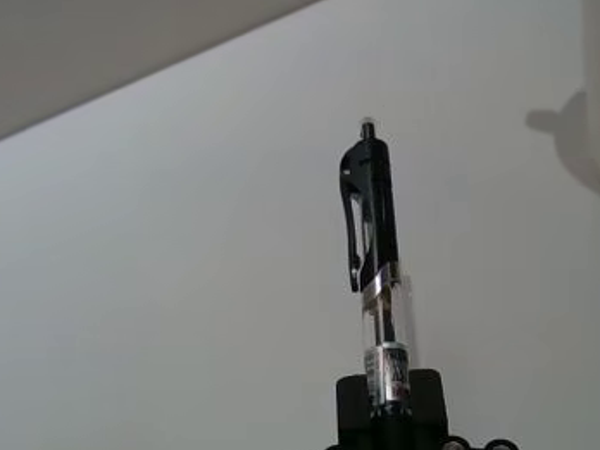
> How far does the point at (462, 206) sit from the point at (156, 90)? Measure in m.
approximately 0.208 metres
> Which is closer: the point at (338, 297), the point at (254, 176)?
the point at (338, 297)
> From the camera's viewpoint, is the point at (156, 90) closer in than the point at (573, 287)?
no
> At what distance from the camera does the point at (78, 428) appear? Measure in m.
approximately 0.311 metres
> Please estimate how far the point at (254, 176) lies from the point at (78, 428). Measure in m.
approximately 0.145 metres
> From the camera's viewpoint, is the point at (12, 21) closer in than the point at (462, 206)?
no
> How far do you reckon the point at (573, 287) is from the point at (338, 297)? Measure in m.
approximately 0.105 metres
